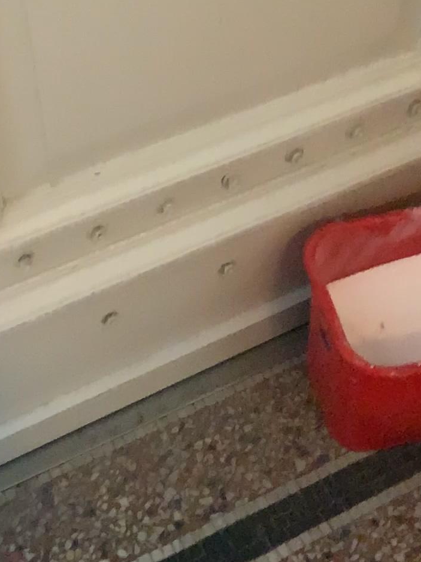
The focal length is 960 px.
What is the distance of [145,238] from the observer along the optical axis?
3.70 ft

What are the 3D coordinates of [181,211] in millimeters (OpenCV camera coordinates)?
(-35, -84, 1143)

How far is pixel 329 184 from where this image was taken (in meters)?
1.22

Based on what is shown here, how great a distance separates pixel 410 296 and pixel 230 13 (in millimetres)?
530

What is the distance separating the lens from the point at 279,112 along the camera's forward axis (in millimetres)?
1090

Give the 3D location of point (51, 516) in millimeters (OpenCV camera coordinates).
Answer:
(-213, 314, 1287)

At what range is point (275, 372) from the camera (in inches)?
55.9

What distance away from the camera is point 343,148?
1.20 m

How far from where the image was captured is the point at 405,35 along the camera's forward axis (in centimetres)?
113

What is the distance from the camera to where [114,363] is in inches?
51.2

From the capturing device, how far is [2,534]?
1.27 meters

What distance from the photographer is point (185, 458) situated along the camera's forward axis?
134 cm

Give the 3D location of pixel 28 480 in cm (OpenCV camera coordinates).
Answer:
(-25, 27, 132)
